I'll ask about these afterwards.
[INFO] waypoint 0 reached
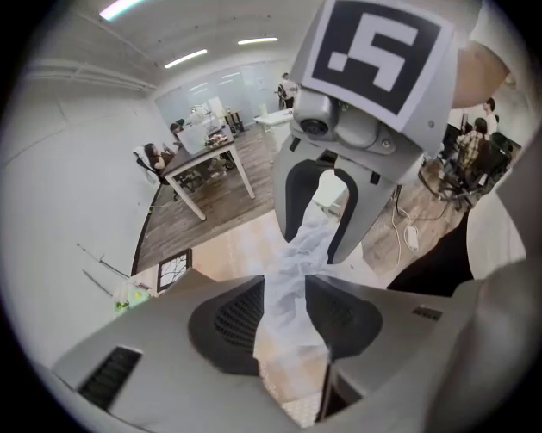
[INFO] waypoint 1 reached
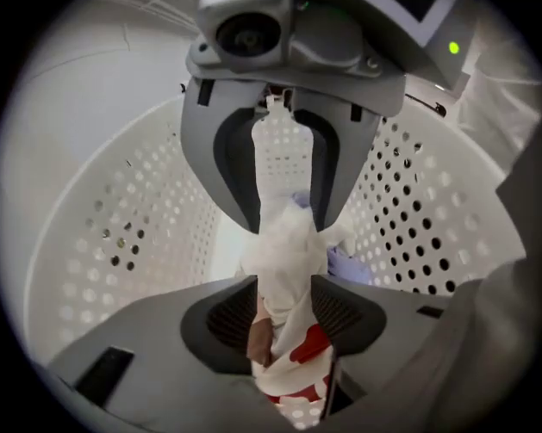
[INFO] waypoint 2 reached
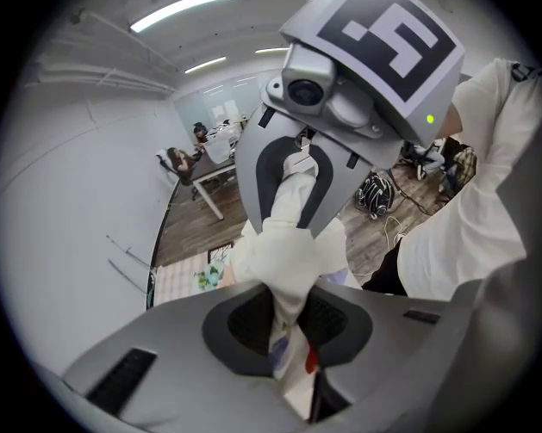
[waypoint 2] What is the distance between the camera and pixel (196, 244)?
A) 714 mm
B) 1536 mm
B
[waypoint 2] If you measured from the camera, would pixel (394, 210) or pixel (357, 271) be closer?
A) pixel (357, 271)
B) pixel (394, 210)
A
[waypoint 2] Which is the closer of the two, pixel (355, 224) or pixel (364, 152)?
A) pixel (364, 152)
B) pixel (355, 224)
A
